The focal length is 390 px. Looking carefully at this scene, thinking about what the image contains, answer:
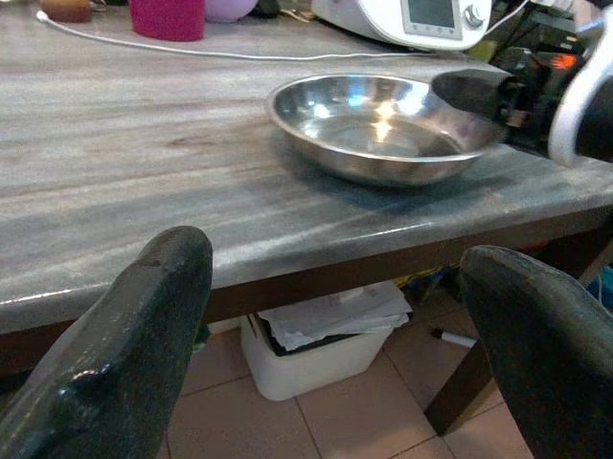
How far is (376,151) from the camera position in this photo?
0.272 m

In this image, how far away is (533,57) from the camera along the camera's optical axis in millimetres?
234

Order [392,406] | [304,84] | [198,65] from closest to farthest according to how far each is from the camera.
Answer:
[304,84]
[198,65]
[392,406]

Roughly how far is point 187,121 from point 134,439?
0.816 feet

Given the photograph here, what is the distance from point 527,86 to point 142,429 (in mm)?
267

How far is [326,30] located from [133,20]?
0.933 feet

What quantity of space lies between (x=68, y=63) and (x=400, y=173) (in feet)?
1.010

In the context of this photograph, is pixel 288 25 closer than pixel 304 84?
No

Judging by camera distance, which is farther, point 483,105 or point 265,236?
point 483,105

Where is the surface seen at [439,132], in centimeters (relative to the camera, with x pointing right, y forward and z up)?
(9.8, 29.5, 7.4)

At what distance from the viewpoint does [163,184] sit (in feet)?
0.702

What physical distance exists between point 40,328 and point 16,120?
0.164 m

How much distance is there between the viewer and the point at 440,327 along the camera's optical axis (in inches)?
43.00

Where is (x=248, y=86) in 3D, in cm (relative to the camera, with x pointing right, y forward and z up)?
(-5.5, 34.8, 12.8)

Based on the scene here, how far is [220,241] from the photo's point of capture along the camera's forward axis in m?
0.186

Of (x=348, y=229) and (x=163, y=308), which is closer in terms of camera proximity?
(x=163, y=308)

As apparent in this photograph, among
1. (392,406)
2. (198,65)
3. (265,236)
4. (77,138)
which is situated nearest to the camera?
(265,236)

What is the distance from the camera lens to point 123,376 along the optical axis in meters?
0.058

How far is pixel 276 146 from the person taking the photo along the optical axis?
265 millimetres

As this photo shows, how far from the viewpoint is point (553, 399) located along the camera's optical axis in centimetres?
6.6

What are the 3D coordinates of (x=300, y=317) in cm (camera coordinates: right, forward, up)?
(-1.7, 72.3, -16.4)

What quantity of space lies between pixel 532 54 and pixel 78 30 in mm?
444

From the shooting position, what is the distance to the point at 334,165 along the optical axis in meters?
0.230
